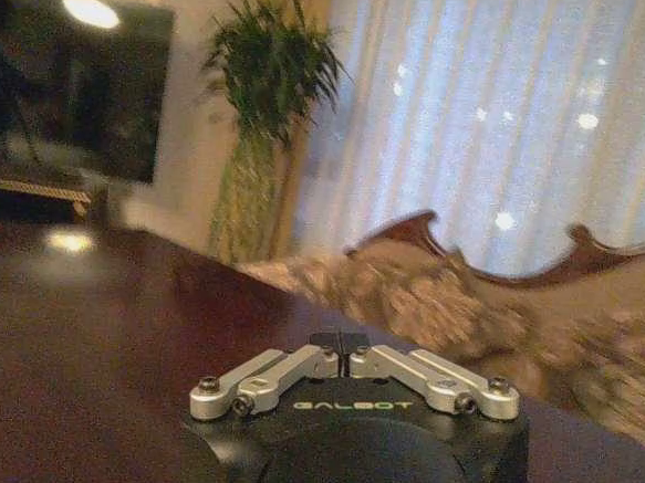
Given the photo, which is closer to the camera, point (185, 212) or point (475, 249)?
point (475, 249)

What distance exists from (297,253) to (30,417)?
271.3 centimetres

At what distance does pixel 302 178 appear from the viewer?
9.738 feet

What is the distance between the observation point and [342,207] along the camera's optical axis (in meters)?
2.829

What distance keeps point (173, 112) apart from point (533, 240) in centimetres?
221.6

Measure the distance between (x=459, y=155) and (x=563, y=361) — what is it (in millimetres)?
1390

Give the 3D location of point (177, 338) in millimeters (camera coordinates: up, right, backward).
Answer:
(-103, -154, -456)

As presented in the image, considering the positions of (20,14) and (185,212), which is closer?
(20,14)

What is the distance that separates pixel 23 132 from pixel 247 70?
1194 millimetres

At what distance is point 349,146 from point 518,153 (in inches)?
39.96

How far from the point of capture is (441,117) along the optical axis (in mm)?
2437

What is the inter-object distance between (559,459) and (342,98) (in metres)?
2.646

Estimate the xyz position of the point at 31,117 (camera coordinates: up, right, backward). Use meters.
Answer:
(0.628, -1.473, -2.149)

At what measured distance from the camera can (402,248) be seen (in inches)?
73.26

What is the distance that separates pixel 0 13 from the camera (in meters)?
1.990

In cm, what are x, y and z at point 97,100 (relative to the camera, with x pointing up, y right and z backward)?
(74.0, -117.2, -222.4)

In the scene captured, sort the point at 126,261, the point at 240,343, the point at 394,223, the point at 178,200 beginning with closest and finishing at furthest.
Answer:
the point at 240,343
the point at 126,261
the point at 394,223
the point at 178,200

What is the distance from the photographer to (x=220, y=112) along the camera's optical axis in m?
2.970

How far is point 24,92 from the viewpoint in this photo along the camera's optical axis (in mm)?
2107

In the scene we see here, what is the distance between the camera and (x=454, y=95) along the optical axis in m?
2.389

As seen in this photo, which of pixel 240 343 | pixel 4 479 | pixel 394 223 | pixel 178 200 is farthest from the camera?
pixel 178 200

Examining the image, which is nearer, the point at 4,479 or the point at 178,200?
the point at 4,479

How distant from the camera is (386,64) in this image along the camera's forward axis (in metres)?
2.603
